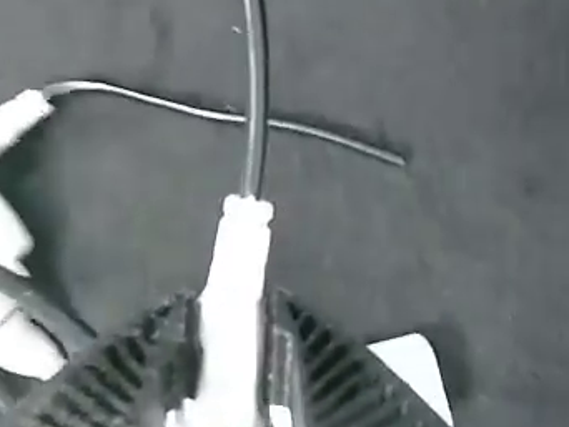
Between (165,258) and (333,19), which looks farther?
(165,258)

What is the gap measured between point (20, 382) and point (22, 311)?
31 millimetres

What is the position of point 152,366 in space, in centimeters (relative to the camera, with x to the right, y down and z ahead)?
(-1.9, 2.2, 10.8)

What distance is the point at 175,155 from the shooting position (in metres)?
0.266

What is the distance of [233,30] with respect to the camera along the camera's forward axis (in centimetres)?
25.2

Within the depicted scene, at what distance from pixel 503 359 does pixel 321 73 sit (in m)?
0.113

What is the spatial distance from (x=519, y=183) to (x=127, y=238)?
0.455ft

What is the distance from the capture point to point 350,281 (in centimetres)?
26.1

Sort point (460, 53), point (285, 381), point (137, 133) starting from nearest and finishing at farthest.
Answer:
point (285, 381) → point (460, 53) → point (137, 133)

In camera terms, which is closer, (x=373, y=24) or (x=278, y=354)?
(x=278, y=354)

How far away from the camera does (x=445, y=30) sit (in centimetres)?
23.6

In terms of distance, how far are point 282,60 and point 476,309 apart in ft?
0.345

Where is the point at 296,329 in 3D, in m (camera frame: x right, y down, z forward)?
(0.002, 0.018, 0.118)

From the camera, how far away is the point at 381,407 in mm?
100

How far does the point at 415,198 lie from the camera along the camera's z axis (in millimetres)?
250

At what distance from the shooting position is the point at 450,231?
0.818 ft

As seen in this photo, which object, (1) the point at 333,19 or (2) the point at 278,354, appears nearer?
(2) the point at 278,354

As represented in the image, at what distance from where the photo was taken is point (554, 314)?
24.7cm

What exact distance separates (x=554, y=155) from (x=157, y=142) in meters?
0.133

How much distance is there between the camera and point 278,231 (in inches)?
10.36

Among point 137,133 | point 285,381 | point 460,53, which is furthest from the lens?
point 137,133

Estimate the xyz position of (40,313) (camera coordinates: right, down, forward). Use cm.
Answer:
(-9.0, 3.7, 27.9)

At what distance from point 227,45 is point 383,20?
53mm
